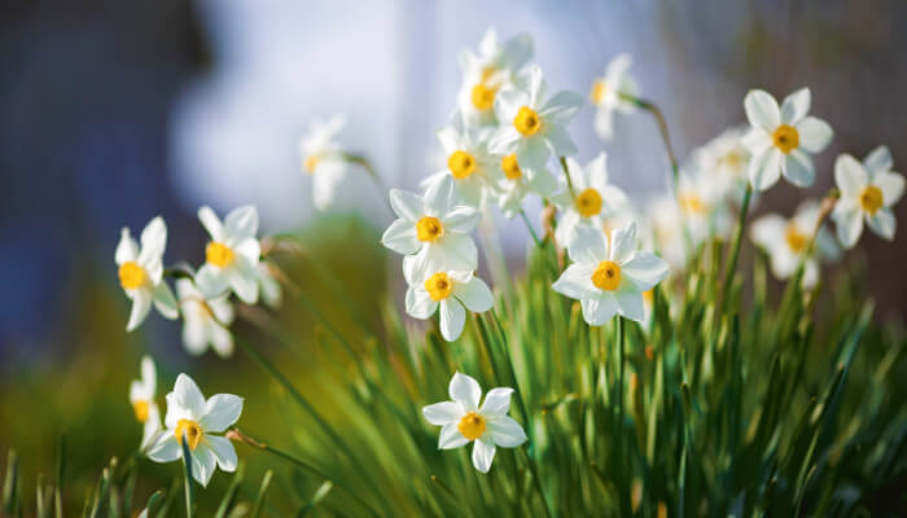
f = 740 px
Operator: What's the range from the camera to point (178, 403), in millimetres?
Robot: Depth: 461 mm.
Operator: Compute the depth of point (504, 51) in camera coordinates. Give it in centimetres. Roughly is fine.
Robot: 57 cm, roughly.
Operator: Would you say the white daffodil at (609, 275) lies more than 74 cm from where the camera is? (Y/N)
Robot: N.
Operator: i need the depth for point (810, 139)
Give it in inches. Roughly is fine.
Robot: The depth is 21 in.
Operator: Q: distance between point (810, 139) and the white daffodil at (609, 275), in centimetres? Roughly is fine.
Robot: Estimated: 20 cm.
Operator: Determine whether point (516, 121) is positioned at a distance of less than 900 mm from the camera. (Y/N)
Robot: Y.
